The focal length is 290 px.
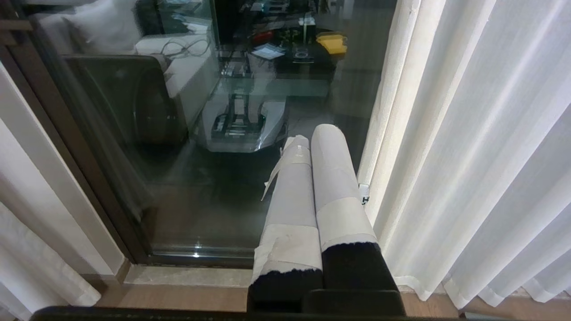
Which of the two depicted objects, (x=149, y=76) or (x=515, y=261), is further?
(x=515, y=261)

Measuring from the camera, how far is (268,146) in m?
0.830

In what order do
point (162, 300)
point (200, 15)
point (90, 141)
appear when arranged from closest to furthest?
point (200, 15) → point (90, 141) → point (162, 300)

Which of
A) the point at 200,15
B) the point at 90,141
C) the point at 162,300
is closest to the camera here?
the point at 200,15

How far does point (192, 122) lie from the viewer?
2.570ft

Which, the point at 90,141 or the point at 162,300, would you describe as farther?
the point at 162,300

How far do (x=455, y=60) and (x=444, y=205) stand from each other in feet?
1.516

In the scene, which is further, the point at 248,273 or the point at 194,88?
the point at 248,273

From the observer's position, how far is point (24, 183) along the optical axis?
809 millimetres

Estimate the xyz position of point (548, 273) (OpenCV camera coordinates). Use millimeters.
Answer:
(989, 416, 1071)

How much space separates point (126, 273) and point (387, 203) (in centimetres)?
110.2

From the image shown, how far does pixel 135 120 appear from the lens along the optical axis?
783 mm

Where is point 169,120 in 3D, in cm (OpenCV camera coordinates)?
(-32.5, -11.9, 78.1)

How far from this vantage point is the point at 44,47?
64.5 cm

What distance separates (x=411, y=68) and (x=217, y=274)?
108.1 centimetres

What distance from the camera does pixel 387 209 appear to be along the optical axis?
0.794 metres

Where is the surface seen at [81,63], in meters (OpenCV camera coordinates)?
(-0.496, -0.243, 0.674)

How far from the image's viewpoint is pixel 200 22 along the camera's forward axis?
0.609 m

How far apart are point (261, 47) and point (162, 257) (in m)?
0.971

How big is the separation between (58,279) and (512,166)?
1.481 metres

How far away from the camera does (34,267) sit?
0.936m

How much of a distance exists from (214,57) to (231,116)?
0.162 meters

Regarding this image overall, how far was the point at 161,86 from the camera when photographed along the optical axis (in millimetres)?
712
